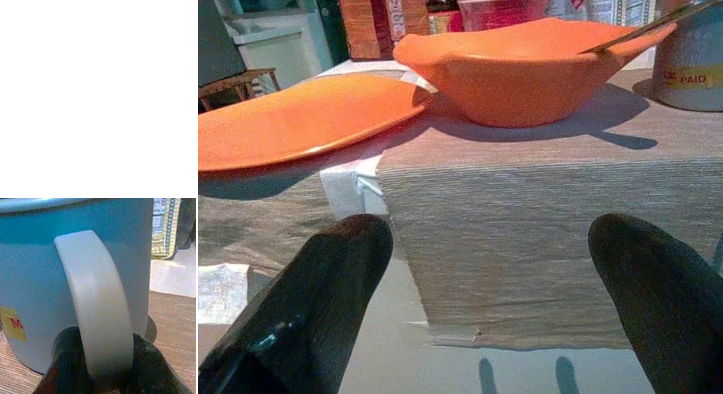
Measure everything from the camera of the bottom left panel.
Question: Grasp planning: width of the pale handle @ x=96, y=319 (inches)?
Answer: 0.5 in

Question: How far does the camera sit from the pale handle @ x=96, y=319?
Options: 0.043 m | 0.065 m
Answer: 0.065 m

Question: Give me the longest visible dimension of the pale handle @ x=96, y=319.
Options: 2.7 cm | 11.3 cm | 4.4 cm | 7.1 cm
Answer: 4.4 cm

